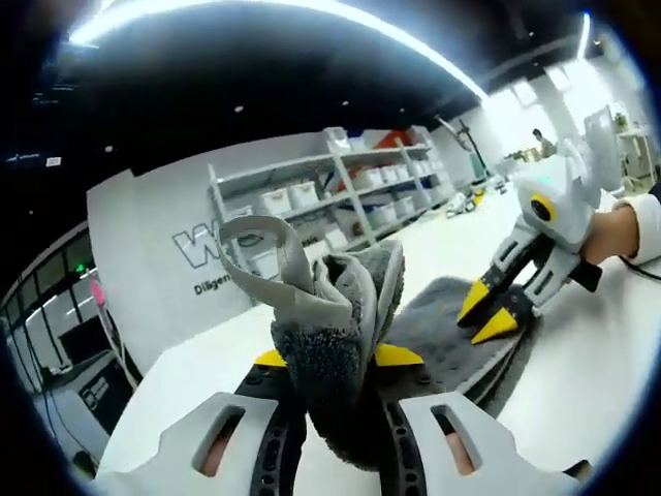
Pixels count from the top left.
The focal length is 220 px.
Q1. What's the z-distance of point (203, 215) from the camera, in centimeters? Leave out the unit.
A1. 226.6

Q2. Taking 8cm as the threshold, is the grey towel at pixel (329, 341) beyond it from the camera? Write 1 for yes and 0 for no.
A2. 0

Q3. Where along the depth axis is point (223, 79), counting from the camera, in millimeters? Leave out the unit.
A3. 1528

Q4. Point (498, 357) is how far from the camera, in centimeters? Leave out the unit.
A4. 12.1

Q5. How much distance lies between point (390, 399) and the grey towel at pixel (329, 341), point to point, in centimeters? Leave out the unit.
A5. 3.3

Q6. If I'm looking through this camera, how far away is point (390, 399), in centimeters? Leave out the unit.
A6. 6.2

